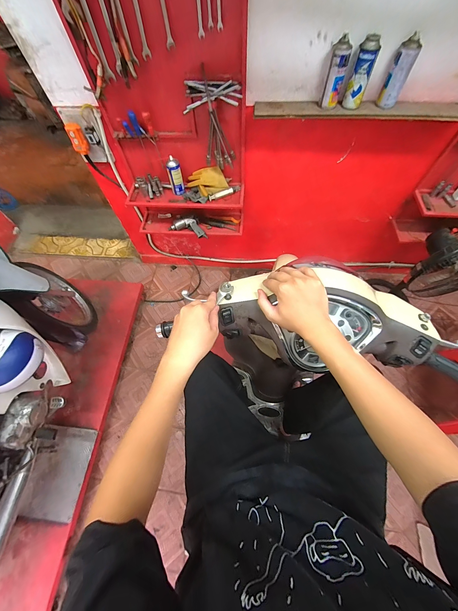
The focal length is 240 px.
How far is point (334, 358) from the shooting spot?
0.380 m

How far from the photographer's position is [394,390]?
35.5 cm

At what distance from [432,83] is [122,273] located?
1.936 metres

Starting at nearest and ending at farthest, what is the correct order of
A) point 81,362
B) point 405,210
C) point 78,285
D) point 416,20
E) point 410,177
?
point 416,20, point 410,177, point 405,210, point 81,362, point 78,285

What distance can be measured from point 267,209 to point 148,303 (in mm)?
1037

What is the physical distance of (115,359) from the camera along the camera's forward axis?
151.1 centimetres

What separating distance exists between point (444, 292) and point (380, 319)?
105.0 centimetres

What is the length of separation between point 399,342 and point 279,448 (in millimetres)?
337

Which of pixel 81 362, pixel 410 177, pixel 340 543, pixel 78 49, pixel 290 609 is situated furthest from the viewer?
pixel 81 362

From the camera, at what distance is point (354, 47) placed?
2.511ft

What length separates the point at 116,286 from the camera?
1.703m

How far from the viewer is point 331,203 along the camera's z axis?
1354mm

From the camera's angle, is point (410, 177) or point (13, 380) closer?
point (13, 380)

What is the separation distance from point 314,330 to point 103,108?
3.900 ft

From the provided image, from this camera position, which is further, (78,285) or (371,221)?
(78,285)

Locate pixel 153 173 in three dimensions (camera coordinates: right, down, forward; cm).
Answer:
(-37.9, -66.3, 121.2)

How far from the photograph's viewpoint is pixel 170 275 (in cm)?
186.3

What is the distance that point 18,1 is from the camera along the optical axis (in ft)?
2.404

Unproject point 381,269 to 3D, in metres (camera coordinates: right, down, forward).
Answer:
(1.074, -0.249, 1.695)

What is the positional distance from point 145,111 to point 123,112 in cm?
9.1

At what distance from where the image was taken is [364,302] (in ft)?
1.397

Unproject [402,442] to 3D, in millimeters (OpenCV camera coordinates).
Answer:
(234, 184, 325)

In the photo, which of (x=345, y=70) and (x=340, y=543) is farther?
(x=345, y=70)
